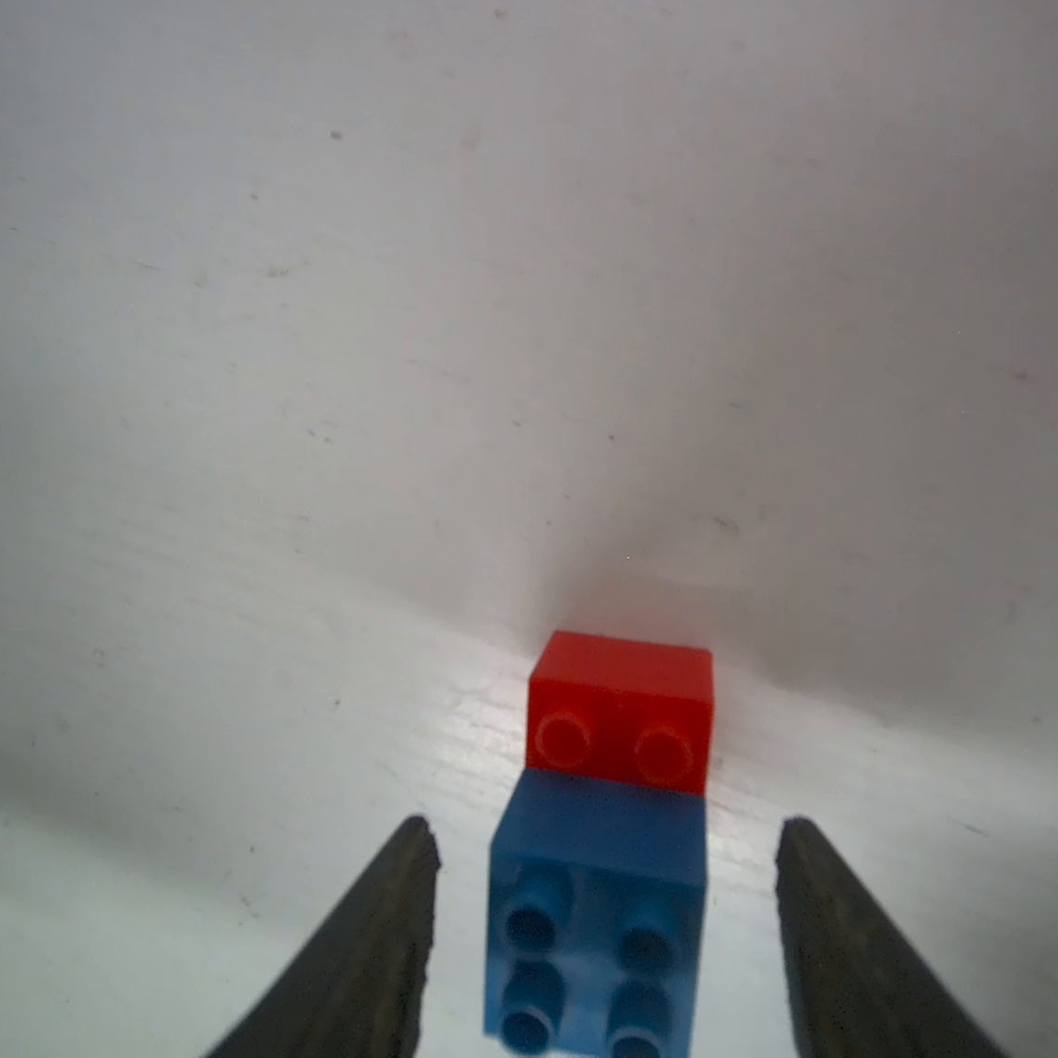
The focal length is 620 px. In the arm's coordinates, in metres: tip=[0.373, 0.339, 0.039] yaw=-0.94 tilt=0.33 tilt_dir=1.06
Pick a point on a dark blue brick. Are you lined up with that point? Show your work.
Dark blue brick: at (598, 910)
Going straight down, the gripper lands at: (594, 856)
Error right in the image ≈ 0.002 m
Error up in the image ≈ -0.003 m
Image right, in the arm's axes = (cos(yaw), sin(yaw)) = (cos(-0.94), sin(-0.94)) = (0.590, -0.808)
Image up, in the arm's axes = (-sin(yaw), cos(yaw)) = (0.808, 0.590)
Move = error right × image right + error up × image up = 0.002 × (0.590, -0.808) + (-0.003) × (0.808, 0.590) = (-0.001, -0.003) m
New position = tip + move = (0.373, 0.339) + (-0.001, -0.003) = (0.372, 0.336) m
Distance to move = √((-0.001)² + (-0.003)²) = 0.003 m
Lined up (within 0.02 m)? 0.003 < 0.02, so yes
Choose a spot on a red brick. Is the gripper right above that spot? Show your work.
Red brick: at (615, 707)
Going straight down, the gripper lands at: (594, 856)
Error right in the image ≈ 0.002 m
Error up in the image ≈ 0.018 m
Image right, in the arm's axes = (cos(yaw), sin(yaw)) = (cos(-0.94), sin(-0.94)) = (0.590, -0.808)
Image up, in the arm's axes = (-sin(yaw), cos(yaw)) = (0.808, 0.590)
Move = error right × image right + error up × image up = 0.002 × (0.590, -0.808) + 0.018 × (0.808, 0.590) = (0.016, 0.009) m
New position = tip + move = (0.373, 0.339) + (0.016, 0.009) = (0.389, 0.348) m
Distance to move = √(0.016² + 0.009²) = 0.018 m
Lined up (within 0.02 m)? 0.018 < 0.02, so yes
